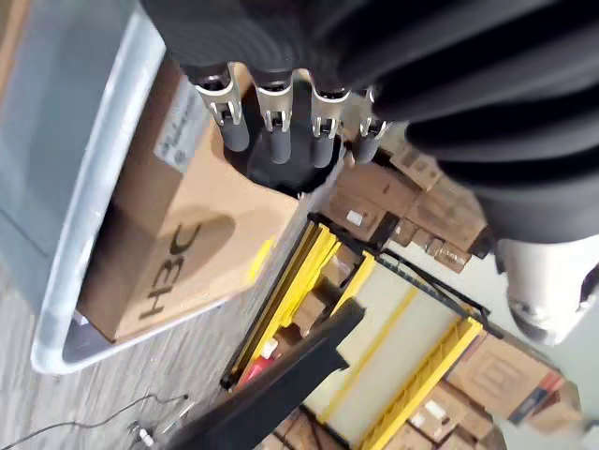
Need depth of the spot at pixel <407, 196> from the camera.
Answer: approximately 75.6 inches
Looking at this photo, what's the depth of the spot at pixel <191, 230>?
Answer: approximately 15.2 inches
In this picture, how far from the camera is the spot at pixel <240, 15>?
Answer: approximately 2.5 inches
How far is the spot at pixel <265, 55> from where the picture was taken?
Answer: approximately 2.9 inches
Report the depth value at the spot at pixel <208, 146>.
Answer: approximately 13.3 inches
